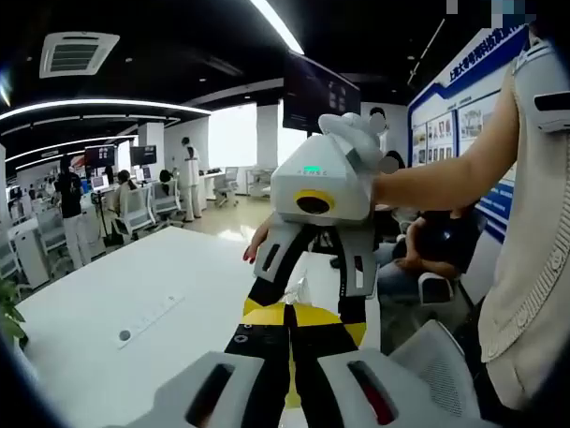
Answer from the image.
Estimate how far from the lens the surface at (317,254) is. 826 mm
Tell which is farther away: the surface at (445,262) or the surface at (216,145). the surface at (216,145)
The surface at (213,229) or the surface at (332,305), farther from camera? the surface at (213,229)
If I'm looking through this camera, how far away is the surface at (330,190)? 120 mm
